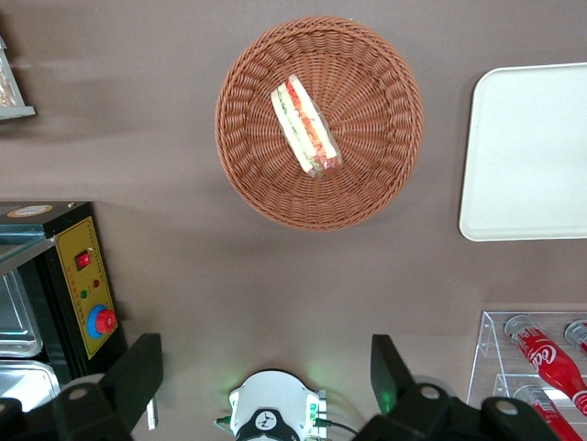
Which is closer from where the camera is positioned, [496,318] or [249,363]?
[496,318]

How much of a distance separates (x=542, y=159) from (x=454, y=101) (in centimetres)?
16.8

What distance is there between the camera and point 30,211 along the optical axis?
1.844 ft

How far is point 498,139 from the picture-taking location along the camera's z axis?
1.766 ft

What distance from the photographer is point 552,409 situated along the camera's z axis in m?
0.59

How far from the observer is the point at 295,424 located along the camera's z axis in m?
0.64

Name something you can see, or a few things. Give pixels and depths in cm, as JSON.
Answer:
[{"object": "red button", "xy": [83, 260], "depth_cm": 59.1}]

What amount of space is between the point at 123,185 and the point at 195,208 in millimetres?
129

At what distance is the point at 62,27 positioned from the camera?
0.52 meters

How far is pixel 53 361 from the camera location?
0.57m

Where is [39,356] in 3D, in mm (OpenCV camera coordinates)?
(-424, 218, 585)

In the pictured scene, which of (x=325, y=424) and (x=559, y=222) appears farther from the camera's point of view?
(x=325, y=424)

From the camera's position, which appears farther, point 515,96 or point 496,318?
point 496,318

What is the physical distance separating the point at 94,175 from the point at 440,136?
0.57 metres

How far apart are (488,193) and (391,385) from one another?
0.54 meters

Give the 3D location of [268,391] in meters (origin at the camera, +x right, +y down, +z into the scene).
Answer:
(-0.053, 0.315, 0.671)

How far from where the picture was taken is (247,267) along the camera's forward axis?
647 mm

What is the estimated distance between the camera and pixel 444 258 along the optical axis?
61.6cm
